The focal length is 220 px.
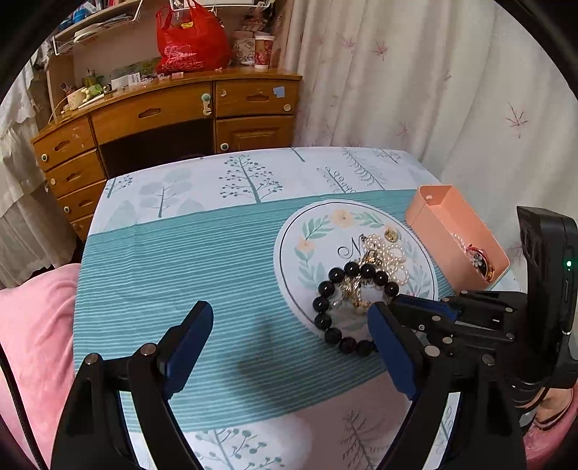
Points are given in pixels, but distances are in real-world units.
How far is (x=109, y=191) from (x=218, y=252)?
231mm

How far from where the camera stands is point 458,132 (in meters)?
0.334

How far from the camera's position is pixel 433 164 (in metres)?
0.453

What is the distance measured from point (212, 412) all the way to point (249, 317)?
0.089 metres

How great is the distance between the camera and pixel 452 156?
361mm

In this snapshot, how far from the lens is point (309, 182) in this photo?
0.315m

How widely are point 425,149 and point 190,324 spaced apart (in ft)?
2.019

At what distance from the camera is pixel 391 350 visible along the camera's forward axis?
8.0 centimetres

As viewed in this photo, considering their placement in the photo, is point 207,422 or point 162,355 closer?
point 162,355

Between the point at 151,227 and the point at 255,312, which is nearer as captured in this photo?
the point at 255,312

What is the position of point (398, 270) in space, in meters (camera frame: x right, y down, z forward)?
(0.128, 0.029, 0.234)

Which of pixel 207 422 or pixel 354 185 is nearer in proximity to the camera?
pixel 207 422

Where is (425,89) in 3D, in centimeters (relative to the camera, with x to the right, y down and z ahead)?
(32.9, -37.1, 35.5)

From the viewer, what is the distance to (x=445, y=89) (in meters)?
0.329

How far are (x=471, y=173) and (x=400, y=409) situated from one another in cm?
44.8

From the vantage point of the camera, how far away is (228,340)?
0.549 ft

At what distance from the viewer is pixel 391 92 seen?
46.1cm

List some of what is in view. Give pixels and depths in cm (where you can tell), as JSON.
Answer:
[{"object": "pink cushion", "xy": [32, 343]}, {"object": "bracelet", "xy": [325, 289]}, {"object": "wooden desk", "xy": [162, 119], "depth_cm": 62.1}, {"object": "curtain", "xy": [415, 90], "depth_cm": 39.1}]
